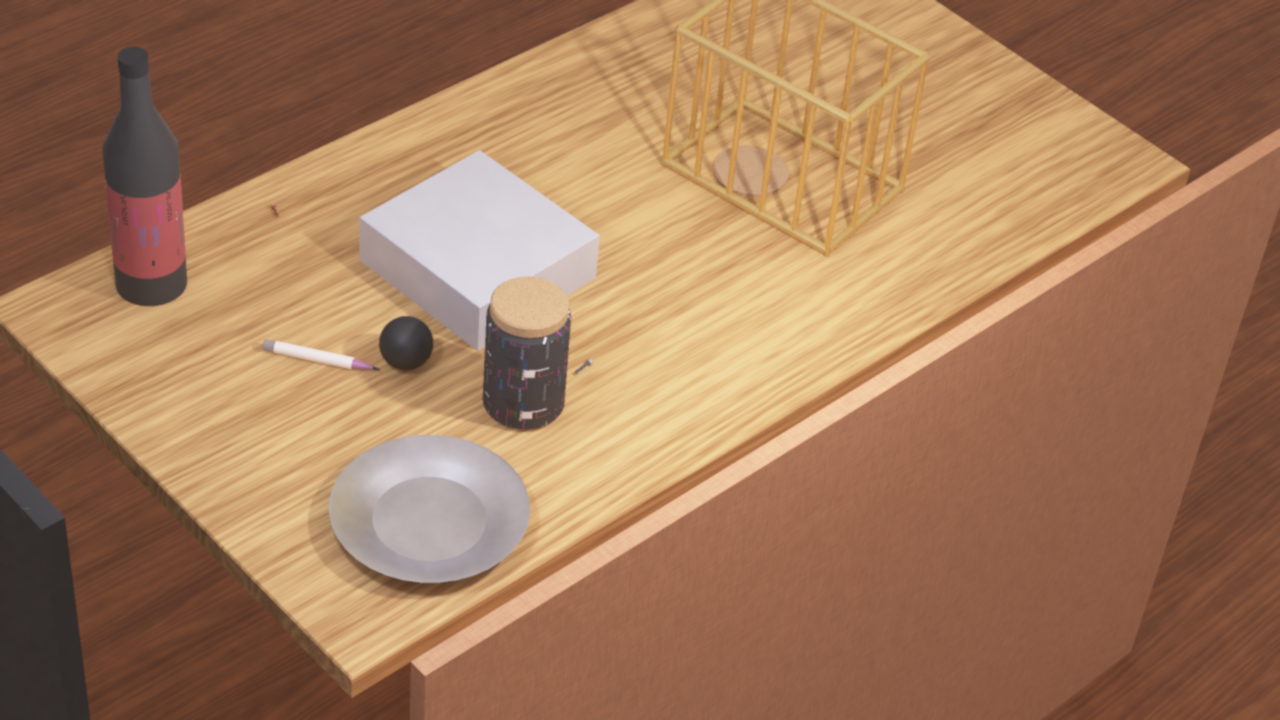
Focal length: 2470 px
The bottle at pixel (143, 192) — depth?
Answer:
2.50 m
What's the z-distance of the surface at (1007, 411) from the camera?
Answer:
2.65 m
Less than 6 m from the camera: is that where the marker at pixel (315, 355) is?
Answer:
Yes
